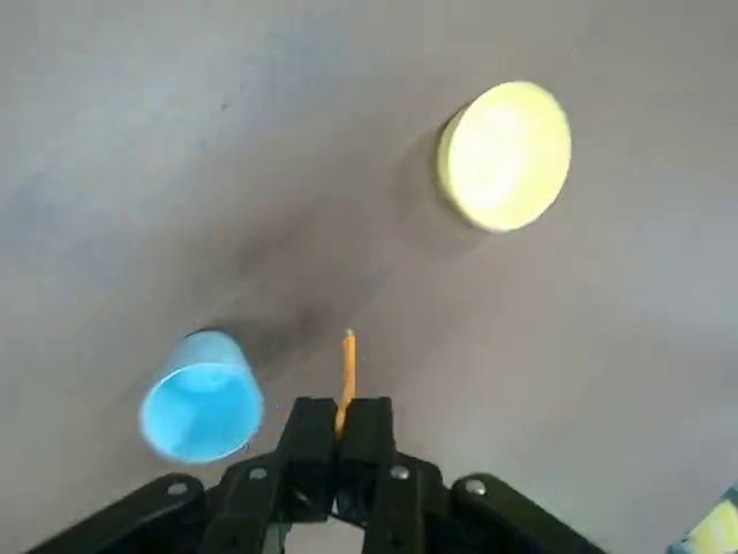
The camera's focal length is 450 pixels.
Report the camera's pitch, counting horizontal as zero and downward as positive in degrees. about 65°
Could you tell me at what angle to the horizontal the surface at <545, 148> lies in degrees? about 67°
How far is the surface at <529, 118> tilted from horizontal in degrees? about 69°
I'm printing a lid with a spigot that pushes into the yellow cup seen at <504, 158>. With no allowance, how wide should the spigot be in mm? about 112 mm
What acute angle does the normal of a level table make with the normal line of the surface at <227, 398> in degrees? about 79°
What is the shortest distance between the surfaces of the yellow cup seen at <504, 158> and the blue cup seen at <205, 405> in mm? about 204 mm
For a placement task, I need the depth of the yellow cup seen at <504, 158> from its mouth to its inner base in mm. about 45 mm
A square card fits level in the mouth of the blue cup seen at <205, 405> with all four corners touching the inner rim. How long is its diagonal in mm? about 67 mm
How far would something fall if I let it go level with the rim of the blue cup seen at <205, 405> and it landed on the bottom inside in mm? about 76 mm
